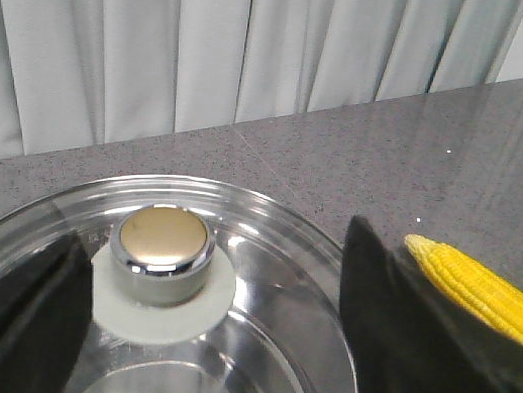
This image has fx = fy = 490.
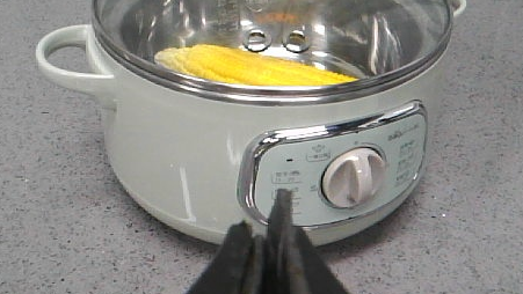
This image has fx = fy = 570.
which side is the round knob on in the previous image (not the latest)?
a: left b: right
a
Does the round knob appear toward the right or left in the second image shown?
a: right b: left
a
